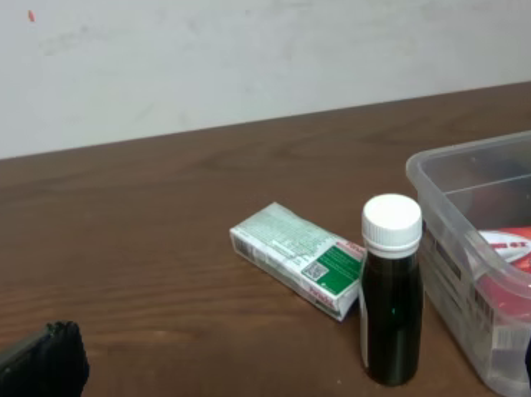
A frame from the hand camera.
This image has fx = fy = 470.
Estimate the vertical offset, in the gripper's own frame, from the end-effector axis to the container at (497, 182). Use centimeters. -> down: 8 cm
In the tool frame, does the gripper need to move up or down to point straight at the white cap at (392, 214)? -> down
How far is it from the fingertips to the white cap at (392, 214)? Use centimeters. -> about 14 cm
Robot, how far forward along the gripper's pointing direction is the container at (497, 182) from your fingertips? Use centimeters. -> about 22 cm
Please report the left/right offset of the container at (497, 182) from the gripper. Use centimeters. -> right: 14 cm
